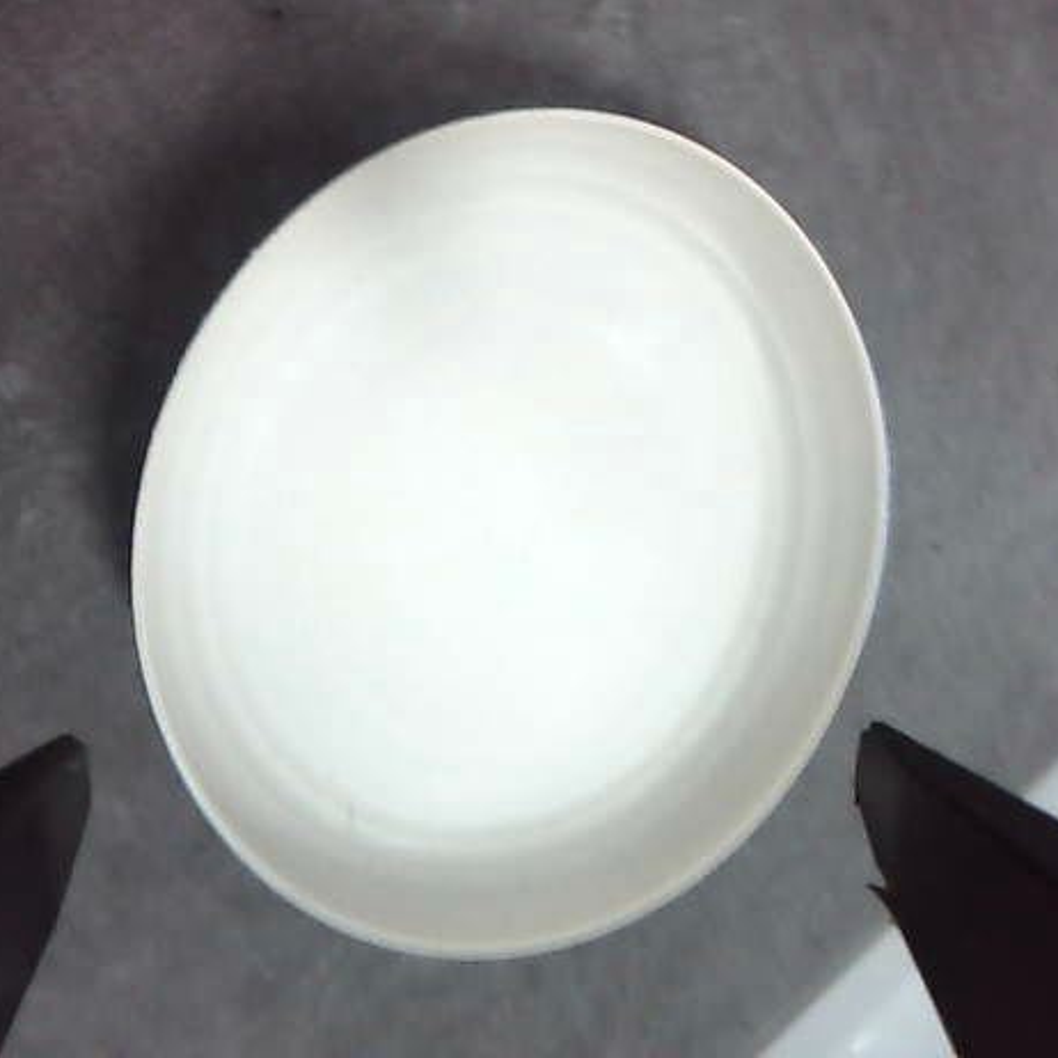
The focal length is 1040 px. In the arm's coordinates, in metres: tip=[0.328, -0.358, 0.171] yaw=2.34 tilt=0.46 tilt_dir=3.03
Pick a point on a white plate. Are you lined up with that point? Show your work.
White plate: pixel (507, 534)
Where the gripper would land: (282, 596)
Offset right in the image ≈ 0.059 m
Offset up in the image ≈ 0.012 m
Image right, in the arm's axes = (cos(yaw), sin(yaw)) = (cos(2.34), sin(2.34)) = (-0.696, 0.718)
Image up, in the arm's axes = (-sin(yaw), cos(yaw)) = (-0.718, -0.696)
Move = offset right · image right + offset up · image up = 0.059 · (-0.696, 0.718) + 0.012 · (-0.718, -0.696) = (-0.050, 0.034) m
Goal = tip + move = (0.328, -0.358) + (-0.050, 0.034) = (0.278, -0.324) m
Distance to move = √((-0.050)² + 0.034²) = 0.060 m
Lined up (within 0.02 m)? 0.060 ≥ 0.02, so no
